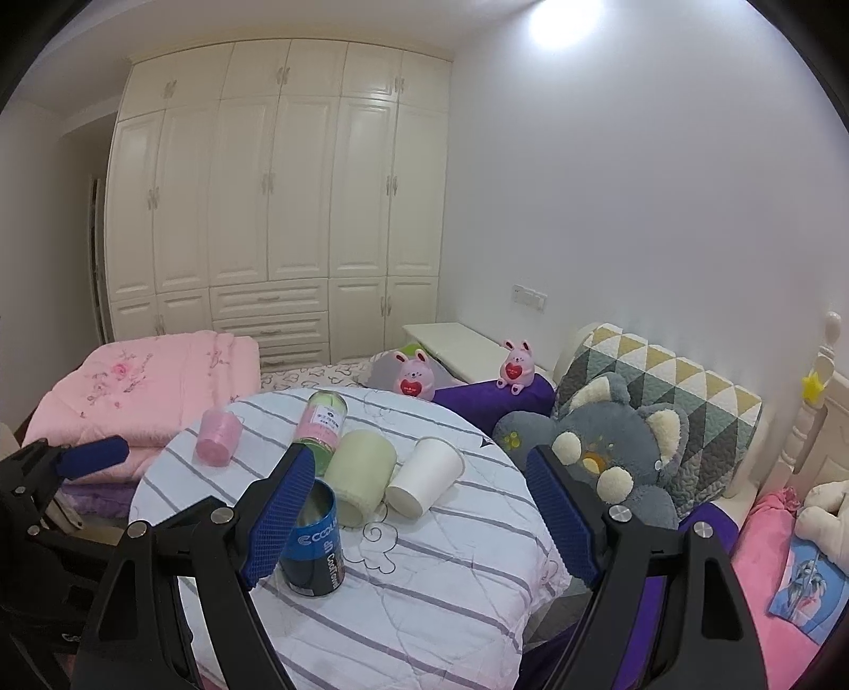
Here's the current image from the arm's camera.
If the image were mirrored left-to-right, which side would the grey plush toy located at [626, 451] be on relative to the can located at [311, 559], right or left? Left
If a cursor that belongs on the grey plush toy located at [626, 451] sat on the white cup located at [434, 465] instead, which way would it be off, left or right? Left
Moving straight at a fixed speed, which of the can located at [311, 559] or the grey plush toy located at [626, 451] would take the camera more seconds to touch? The grey plush toy
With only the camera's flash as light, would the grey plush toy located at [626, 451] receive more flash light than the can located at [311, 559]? No
